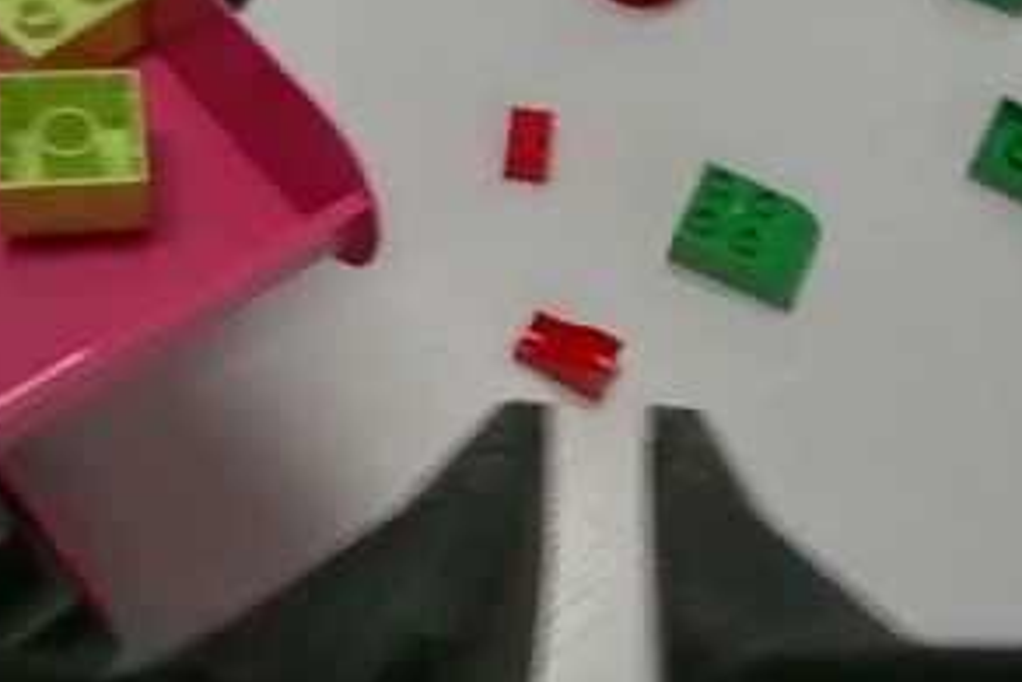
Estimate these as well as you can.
> A rangefinder aimed at the lime brick at x=68, y=145 accidentally measured the small green brick at x=747, y=236 instead. Is the resulting reading for the lime brick at x=68, y=145 too low or too high?
Too high.
> To shove the small green brick at x=747, y=236 toward the middle of the image, which side of it do you press on, right or left?
Right.
> If someone said the lime brick at x=68, y=145 is to the right of the small green brick at x=747, y=236 in this photo, would they be right?
No.
> Does the lime brick at x=68, y=145 fail to be nearer the lens than the small green brick at x=747, y=236?
No.
